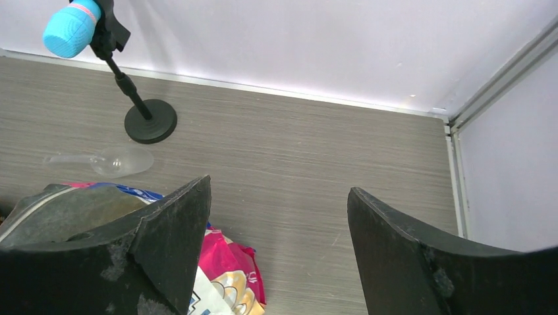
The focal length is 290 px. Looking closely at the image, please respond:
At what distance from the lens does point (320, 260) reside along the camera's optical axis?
0.516m

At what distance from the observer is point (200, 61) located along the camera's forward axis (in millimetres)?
657

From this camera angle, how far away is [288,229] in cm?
53.8

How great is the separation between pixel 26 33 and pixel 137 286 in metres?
0.855

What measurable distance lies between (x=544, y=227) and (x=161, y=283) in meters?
0.566

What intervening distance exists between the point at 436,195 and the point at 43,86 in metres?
0.910

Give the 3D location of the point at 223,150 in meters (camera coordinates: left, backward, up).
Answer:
(0.119, -0.607, 0.015)

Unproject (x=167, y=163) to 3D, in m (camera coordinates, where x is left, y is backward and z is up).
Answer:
(0.230, -0.588, -0.012)

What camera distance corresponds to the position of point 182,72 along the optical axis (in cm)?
69.1

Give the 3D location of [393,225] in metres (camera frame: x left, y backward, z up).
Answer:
(-0.038, -0.093, -0.022)

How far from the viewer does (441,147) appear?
24.98 inches

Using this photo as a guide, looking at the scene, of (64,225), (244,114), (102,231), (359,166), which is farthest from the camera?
(244,114)

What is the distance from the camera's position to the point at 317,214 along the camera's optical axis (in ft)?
1.819

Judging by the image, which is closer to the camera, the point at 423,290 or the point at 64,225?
the point at 423,290

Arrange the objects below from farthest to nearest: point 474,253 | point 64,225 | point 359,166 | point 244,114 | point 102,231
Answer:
point 244,114
point 359,166
point 64,225
point 102,231
point 474,253

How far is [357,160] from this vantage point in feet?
2.002

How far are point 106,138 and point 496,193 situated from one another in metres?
0.796

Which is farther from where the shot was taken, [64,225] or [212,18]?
[212,18]

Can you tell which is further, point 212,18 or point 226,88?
point 226,88

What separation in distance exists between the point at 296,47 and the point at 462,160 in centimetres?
44.8

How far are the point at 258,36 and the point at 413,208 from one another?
1.525 ft

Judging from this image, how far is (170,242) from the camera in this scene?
4.40 inches
